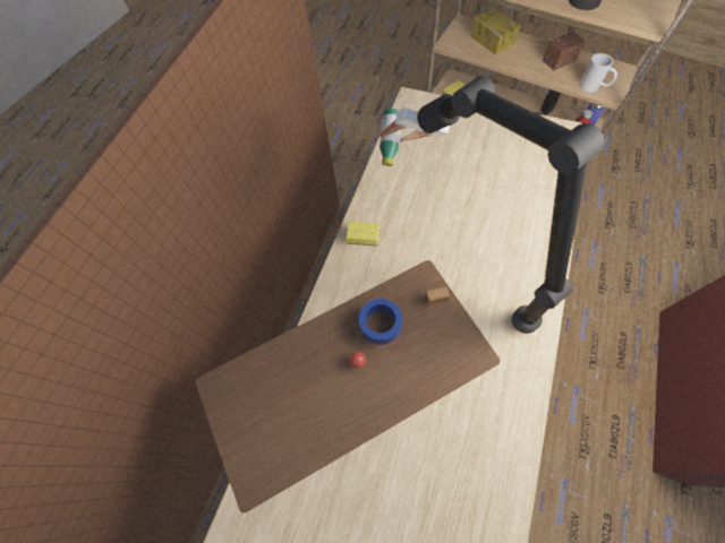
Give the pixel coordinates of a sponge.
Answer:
(363,233)

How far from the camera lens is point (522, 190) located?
123.0 cm

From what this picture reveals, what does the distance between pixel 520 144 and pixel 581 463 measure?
1.32 metres

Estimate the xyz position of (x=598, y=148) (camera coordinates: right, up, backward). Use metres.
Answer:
(0.346, 0.180, -0.598)

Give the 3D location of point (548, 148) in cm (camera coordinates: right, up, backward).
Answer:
(28.0, 18.5, -61.3)

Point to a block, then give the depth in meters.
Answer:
(437, 295), 1.057 meters

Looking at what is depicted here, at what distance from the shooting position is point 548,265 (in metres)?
0.80

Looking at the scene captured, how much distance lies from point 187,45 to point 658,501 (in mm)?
2207

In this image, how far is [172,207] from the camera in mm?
979

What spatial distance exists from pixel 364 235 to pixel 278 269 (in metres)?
0.67

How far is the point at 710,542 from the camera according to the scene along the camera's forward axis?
1544mm

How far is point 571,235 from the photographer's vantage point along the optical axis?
2.375 ft

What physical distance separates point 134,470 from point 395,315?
848 millimetres

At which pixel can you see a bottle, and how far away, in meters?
(389, 139), 1.006 meters

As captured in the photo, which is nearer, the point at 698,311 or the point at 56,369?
the point at 56,369

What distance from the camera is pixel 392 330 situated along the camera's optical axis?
1009mm

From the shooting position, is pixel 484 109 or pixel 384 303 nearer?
pixel 484 109

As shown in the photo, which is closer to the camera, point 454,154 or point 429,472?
point 429,472

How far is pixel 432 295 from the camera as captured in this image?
1.06 meters

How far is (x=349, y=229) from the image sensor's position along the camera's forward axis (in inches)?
45.68
